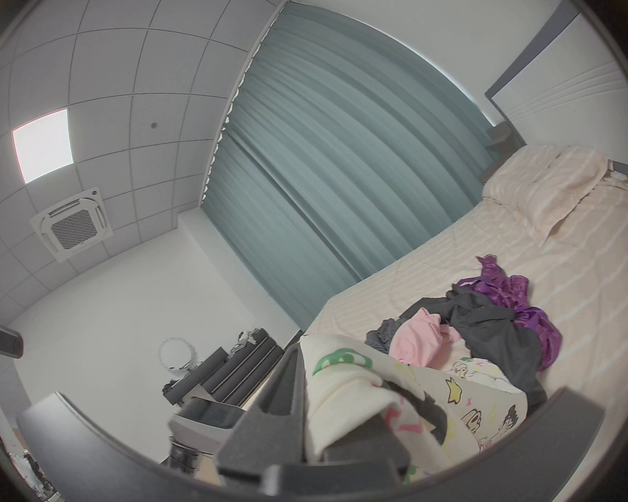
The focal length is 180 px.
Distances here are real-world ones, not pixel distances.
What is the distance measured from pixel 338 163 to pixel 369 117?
0.473 metres

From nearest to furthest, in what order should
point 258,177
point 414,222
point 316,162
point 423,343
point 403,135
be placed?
1. point 423,343
2. point 403,135
3. point 414,222
4. point 316,162
5. point 258,177

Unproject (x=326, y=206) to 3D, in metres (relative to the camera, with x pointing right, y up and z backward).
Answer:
(0.127, 0.434, -1.775)

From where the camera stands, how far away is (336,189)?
1.646m

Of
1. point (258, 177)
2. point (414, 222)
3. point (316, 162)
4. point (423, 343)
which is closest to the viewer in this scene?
point (423, 343)

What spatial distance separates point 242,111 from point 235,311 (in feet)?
9.485

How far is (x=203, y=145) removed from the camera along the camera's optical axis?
2.014 metres

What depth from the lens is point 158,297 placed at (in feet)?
7.121

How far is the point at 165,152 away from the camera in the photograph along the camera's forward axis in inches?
64.32

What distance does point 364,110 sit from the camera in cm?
122.2

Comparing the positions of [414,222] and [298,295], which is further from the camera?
[298,295]

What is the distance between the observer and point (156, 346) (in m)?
1.823

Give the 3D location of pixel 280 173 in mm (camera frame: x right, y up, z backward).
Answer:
(-353, 837, -1857)

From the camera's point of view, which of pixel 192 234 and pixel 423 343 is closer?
pixel 423 343

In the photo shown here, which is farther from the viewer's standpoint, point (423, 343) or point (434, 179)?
point (434, 179)

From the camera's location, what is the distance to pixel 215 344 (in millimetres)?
2339

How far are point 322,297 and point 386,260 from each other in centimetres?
104.5

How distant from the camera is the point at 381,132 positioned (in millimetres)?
1247

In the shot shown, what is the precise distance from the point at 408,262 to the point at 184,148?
2734mm

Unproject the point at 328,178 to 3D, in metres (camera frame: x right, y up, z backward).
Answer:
(0.135, 0.674, -1.637)

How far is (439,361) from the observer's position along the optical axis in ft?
1.274

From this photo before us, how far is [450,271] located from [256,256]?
252.2 centimetres

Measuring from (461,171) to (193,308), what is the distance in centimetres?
357.7
